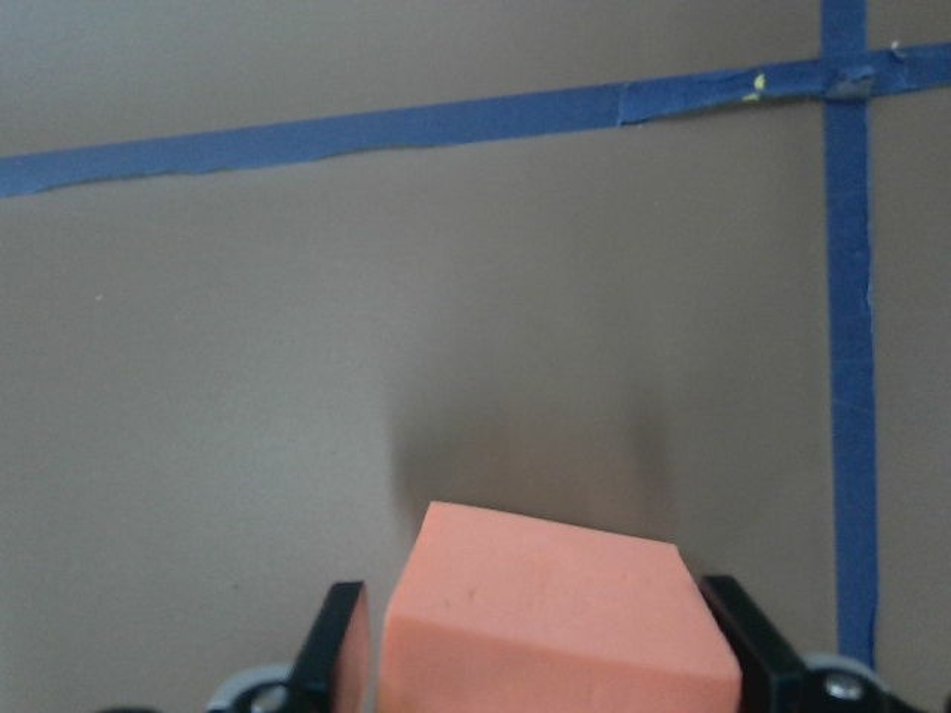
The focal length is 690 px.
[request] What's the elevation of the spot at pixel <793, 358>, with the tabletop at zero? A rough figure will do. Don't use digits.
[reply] Zero centimetres.
